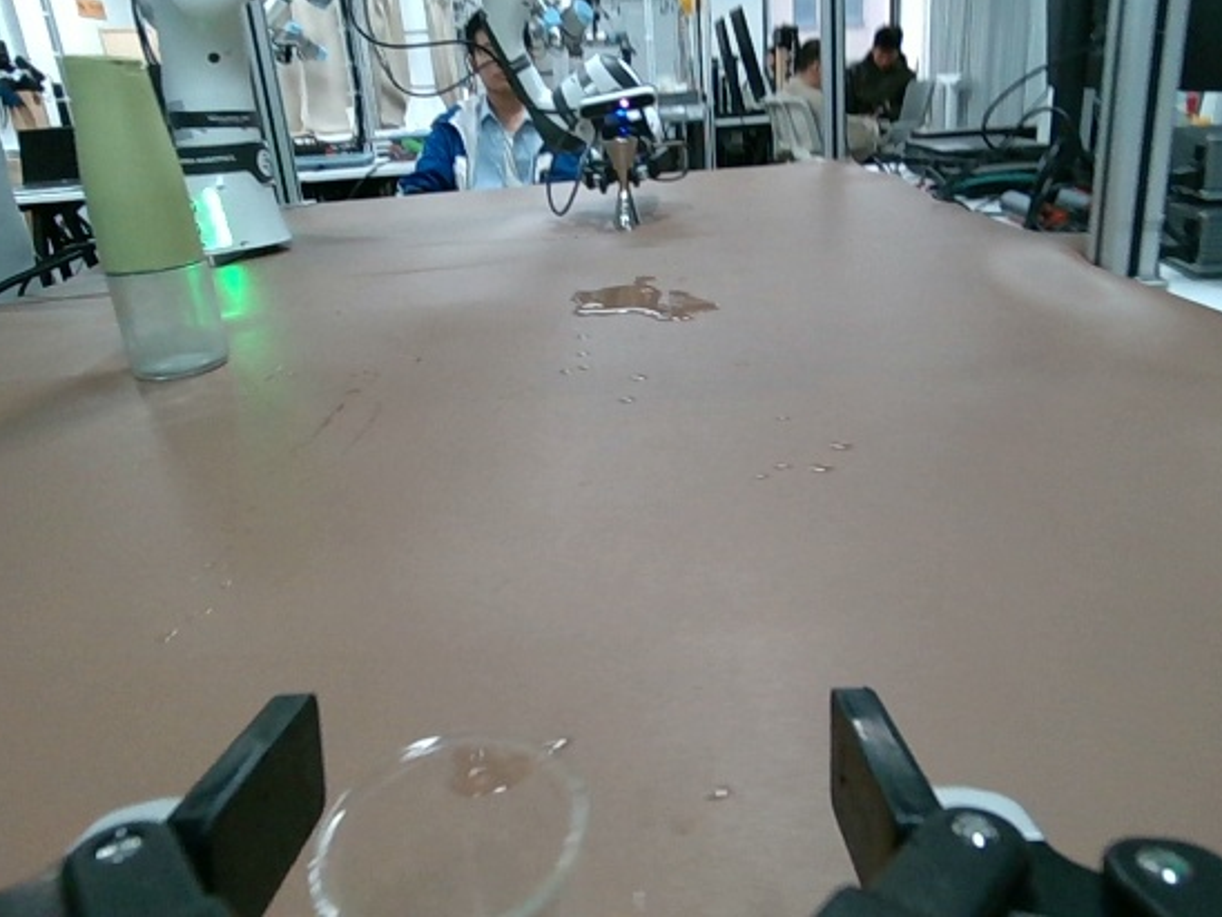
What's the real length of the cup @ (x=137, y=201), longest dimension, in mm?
I'd say 231 mm.
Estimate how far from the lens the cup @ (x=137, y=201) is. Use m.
0.611 m or so.
